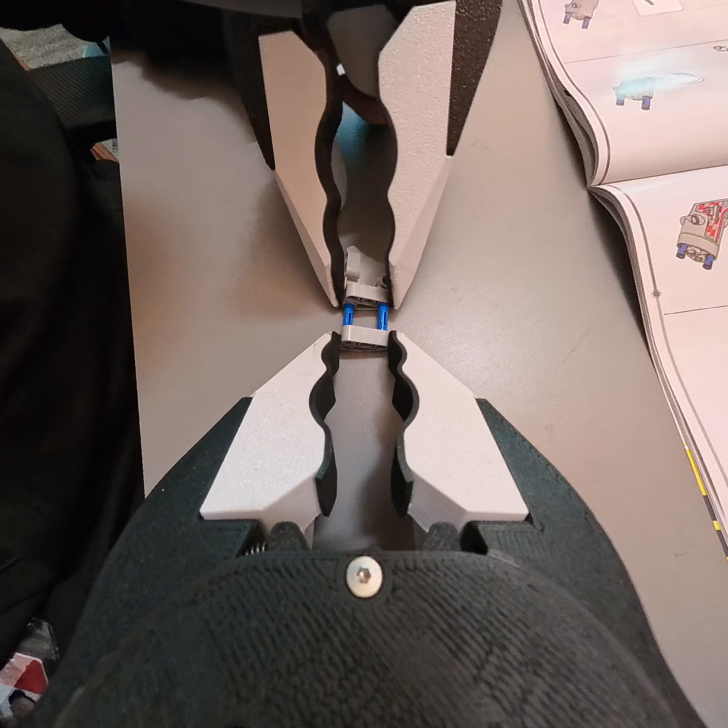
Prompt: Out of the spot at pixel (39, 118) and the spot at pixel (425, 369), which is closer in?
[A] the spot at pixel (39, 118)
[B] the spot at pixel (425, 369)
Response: [B]

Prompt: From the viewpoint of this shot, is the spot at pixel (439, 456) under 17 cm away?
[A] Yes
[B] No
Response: [A]

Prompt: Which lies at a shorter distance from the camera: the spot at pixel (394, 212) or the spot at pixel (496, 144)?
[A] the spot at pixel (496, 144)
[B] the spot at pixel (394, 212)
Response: [B]

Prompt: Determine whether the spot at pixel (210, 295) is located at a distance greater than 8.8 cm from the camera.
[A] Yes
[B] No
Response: [A]

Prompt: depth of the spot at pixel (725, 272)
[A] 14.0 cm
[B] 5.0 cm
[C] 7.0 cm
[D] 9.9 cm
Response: [A]

